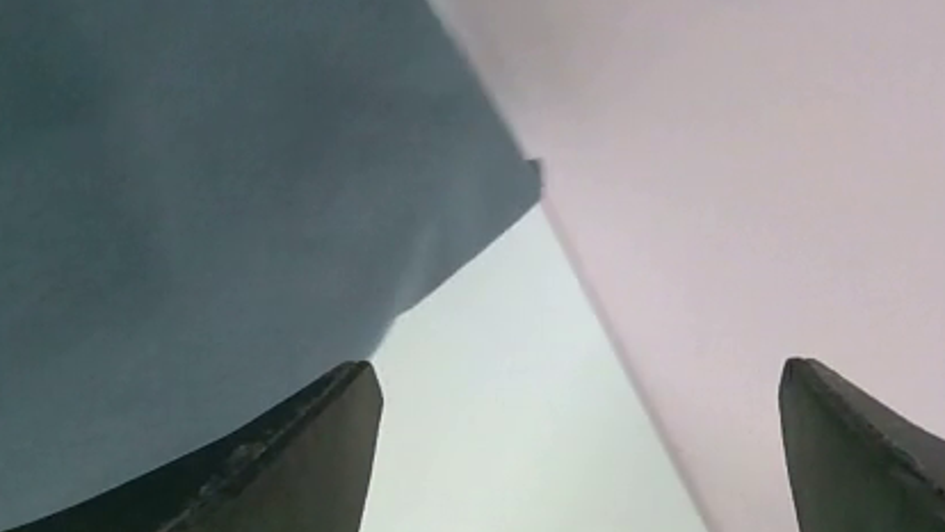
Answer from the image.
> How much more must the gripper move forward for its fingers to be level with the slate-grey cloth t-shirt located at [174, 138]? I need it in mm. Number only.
74
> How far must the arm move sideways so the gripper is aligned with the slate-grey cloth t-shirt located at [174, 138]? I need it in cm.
left 9.1
